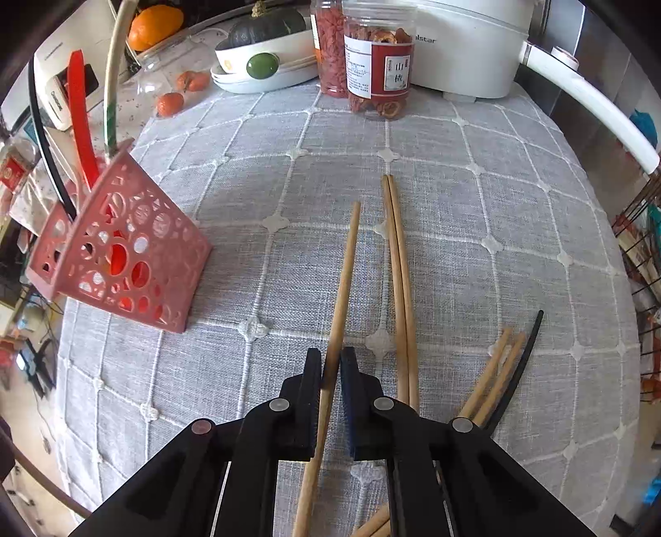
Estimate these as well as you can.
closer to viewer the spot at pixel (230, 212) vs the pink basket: The pink basket.
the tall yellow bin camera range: Not in frame.
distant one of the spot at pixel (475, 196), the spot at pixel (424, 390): The spot at pixel (475, 196).
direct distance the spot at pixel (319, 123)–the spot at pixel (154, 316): 204 millimetres.
